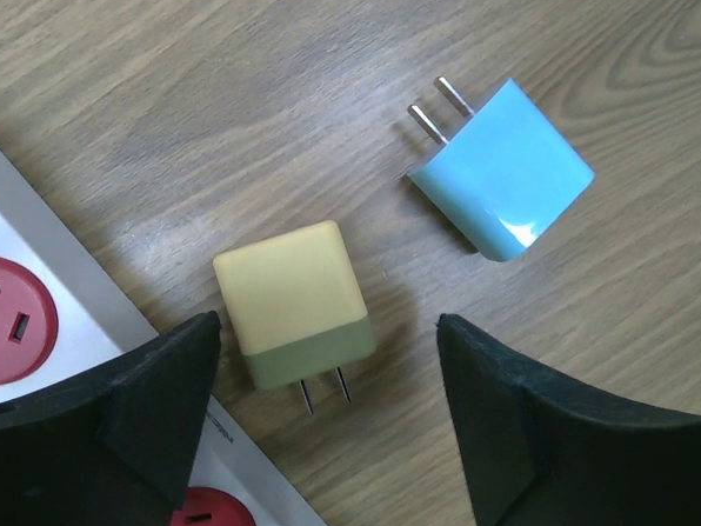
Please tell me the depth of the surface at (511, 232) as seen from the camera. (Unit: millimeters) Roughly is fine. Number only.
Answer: 144
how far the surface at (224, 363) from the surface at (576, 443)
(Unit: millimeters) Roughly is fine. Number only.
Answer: 127
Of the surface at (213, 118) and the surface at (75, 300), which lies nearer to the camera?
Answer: surface at (75, 300)
